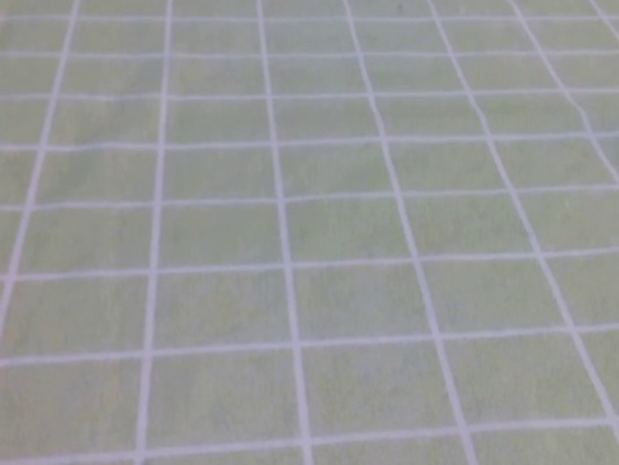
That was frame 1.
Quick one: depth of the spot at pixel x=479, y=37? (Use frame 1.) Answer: 479 mm
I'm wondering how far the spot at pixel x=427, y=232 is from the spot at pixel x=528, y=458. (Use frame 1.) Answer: 106 mm
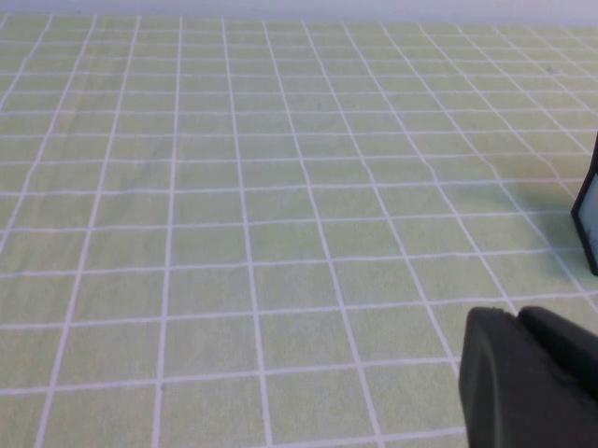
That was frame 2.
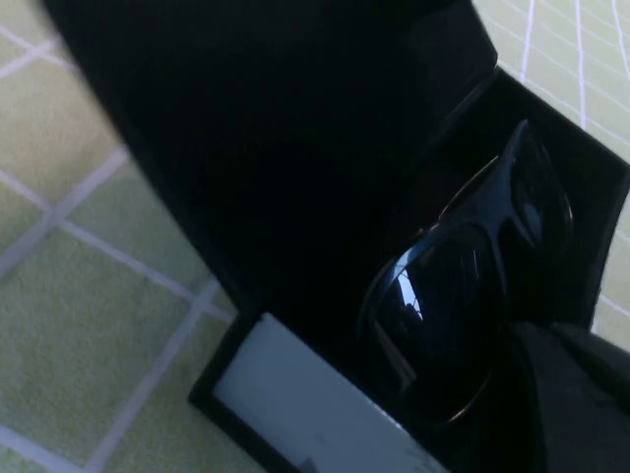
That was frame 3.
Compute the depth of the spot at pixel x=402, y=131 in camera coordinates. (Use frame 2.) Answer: 478 mm
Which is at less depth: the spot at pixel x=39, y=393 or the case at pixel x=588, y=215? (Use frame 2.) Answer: The spot at pixel x=39, y=393
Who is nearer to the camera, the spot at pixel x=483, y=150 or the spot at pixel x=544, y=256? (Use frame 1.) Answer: The spot at pixel x=544, y=256
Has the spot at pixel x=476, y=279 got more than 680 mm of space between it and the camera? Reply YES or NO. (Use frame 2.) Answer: NO
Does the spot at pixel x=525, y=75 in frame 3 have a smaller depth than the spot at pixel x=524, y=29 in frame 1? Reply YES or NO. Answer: YES
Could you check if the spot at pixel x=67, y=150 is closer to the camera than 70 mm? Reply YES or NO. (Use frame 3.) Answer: NO
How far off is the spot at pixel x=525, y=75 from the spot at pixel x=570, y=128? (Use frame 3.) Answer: 135 mm
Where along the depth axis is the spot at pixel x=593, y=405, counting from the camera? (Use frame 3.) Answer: 83 mm
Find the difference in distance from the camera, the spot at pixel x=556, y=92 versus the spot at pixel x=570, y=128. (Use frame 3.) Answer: 125 mm
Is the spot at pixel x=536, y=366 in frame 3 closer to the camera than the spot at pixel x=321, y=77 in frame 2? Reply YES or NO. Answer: YES
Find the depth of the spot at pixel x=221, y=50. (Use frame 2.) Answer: 594 mm
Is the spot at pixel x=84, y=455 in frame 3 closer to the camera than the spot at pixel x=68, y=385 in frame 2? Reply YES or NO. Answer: YES
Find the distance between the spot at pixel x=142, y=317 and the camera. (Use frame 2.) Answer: 296 mm
